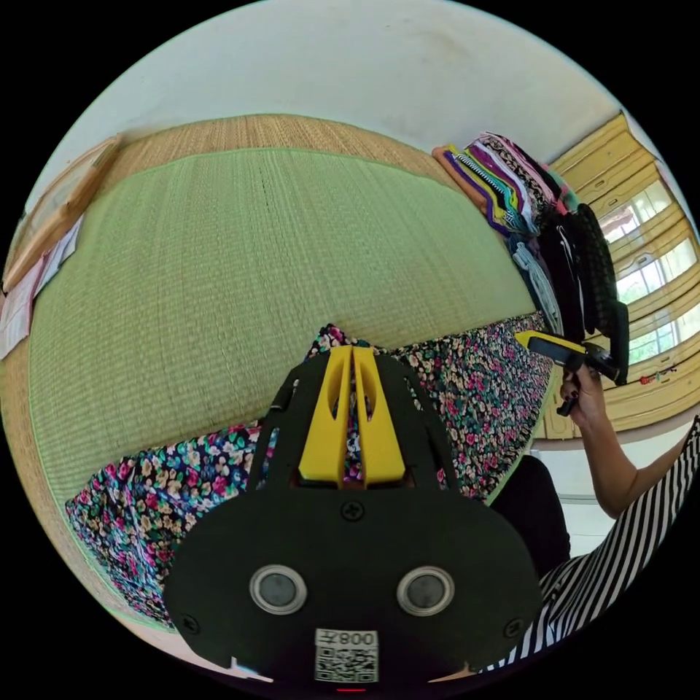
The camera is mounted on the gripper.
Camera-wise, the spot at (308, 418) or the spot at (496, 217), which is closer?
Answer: spot at (308, 418)
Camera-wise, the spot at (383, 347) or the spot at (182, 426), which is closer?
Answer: spot at (182, 426)
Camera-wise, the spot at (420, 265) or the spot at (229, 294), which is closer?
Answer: spot at (229, 294)
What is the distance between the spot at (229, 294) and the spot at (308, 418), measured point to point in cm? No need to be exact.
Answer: 15
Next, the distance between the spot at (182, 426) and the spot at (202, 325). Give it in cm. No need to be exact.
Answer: 8
